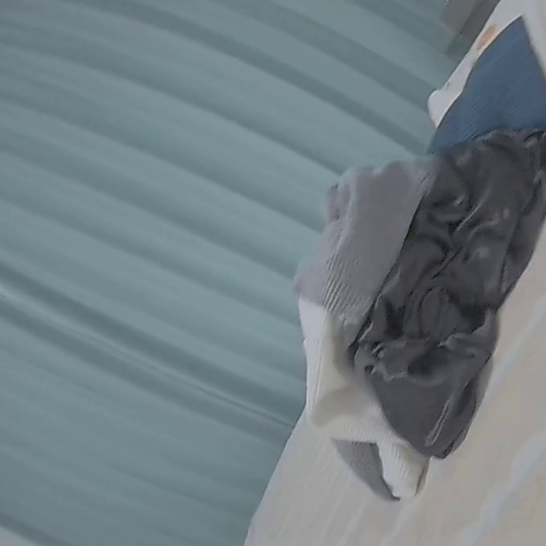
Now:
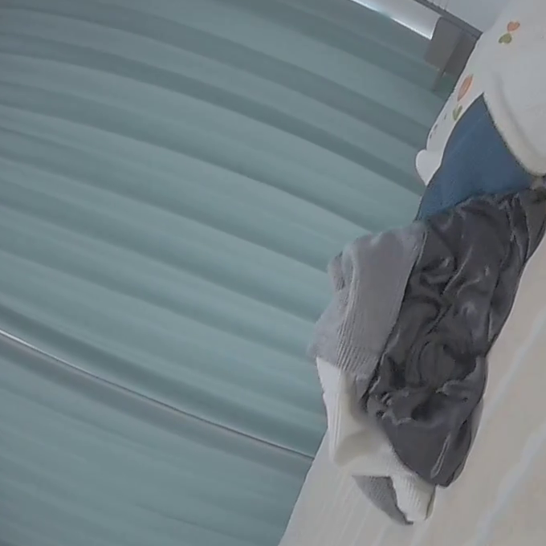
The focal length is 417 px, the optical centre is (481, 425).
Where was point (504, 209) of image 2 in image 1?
[530, 147]
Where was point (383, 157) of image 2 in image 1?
[387, 116]
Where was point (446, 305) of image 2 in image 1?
[455, 248]
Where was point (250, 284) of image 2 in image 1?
[240, 241]
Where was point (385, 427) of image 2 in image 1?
[374, 384]
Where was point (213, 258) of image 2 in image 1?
[202, 211]
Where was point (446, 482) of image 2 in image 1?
[443, 454]
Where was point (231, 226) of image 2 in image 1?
[224, 179]
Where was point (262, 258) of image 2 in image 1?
[254, 215]
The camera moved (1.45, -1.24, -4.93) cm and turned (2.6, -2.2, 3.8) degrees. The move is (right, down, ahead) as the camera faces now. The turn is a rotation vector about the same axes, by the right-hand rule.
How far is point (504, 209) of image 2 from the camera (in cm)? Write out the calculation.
Match in image 1: (530, 147)
Lens distortion: too large to triangulate
Depth by eye ≈ 33.3 cm
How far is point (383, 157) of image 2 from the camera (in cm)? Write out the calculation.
Match in image 1: (387, 116)
Lens distortion: too large to triangulate
Depth by eye ≈ 129.1 cm
